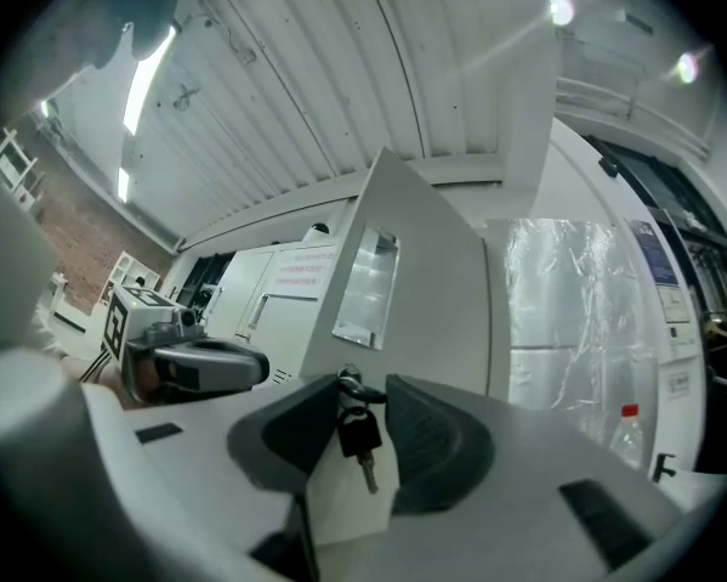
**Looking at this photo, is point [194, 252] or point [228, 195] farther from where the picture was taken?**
Point [194, 252] is further.

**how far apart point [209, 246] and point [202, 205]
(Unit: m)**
About 0.78 m apart.

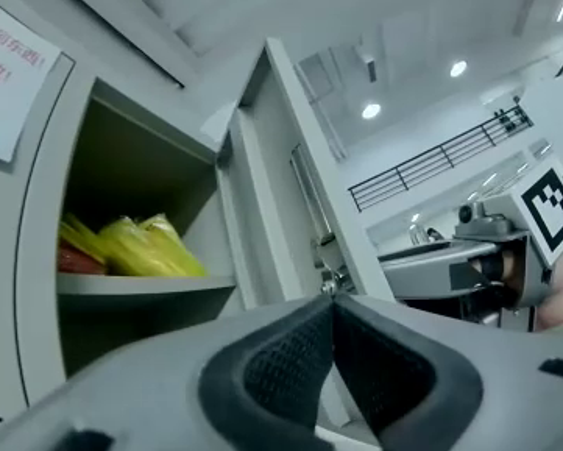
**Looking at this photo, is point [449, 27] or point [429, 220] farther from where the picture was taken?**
Point [429, 220] is further.

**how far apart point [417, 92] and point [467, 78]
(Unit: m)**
About 1.69 m apart.

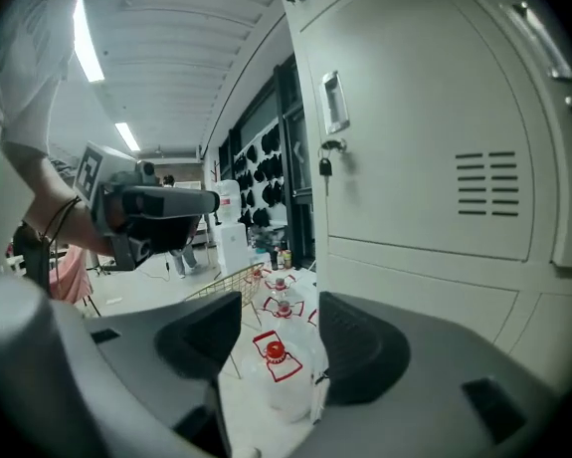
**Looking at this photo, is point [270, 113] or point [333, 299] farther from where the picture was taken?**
Point [270, 113] is further.

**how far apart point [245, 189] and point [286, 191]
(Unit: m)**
About 1.32 m apart.

